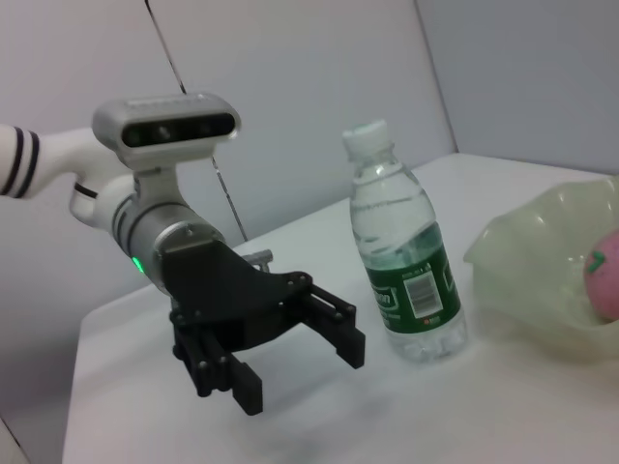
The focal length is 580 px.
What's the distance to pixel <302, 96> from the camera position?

Seen from the camera, pixel <302, 96> lies at a depth of 32.8 inches.

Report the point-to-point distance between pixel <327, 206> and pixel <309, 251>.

From pixel <327, 206> to pixel <309, 251> it is 7.3 inches.

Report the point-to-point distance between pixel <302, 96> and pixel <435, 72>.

The segment joining pixel <302, 96> and pixel <435, 72> has a length of 8.0 inches.

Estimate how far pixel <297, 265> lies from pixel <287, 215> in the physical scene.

Pixel <297, 265> lies at a distance from pixel <287, 215> of about 7.9 inches.

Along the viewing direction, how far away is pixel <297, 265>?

The distance between the lens and pixel <297, 265> is 27.5 inches.

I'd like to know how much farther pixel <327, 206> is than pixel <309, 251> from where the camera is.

Taking pixel <309, 251> as the reference, pixel <327, 206> is farther away by 6.7 inches.

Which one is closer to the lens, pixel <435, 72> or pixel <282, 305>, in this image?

For pixel <435, 72> versus pixel <282, 305>, closer to the camera is pixel <282, 305>.

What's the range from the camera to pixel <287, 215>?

Along the camera's viewing axis, pixel <287, 215> is 34.9 inches out.

